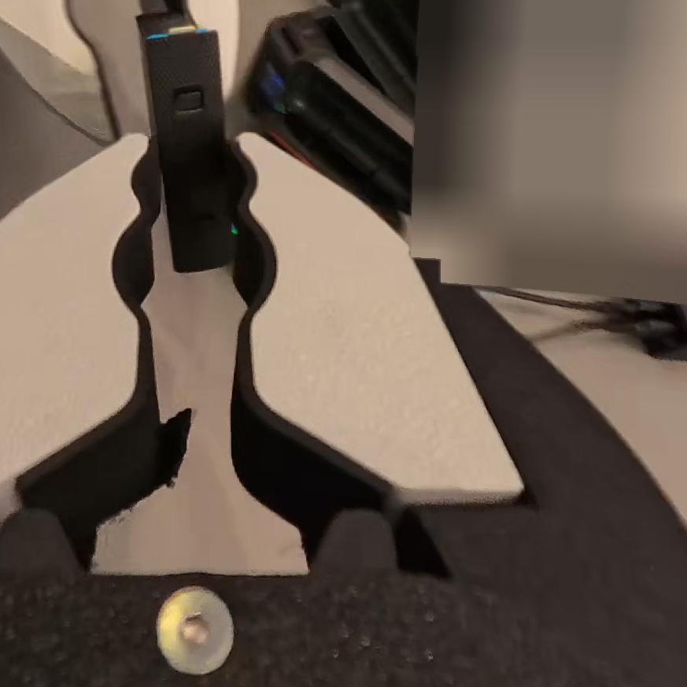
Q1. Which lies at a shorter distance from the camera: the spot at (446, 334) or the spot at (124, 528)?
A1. The spot at (446, 334).

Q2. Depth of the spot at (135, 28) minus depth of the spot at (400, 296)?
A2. About 20.0 centimetres.

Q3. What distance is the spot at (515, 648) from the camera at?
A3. About 6.0 centimetres.

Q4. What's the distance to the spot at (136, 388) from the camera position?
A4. About 7.3 centimetres.

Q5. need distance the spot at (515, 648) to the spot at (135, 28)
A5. About 32.0 centimetres.

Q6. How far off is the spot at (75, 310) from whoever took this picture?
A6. About 8.0 centimetres.

